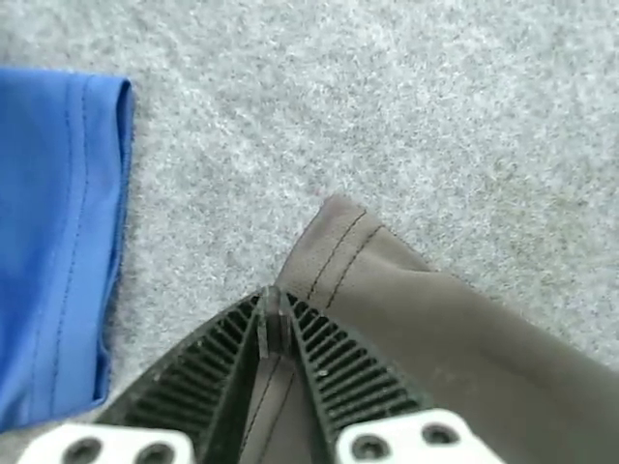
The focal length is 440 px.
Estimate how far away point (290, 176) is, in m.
0.146
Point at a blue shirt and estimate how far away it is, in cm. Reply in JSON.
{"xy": [53, 232], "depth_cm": 13.3}
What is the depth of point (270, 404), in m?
0.137
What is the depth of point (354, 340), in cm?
10.1
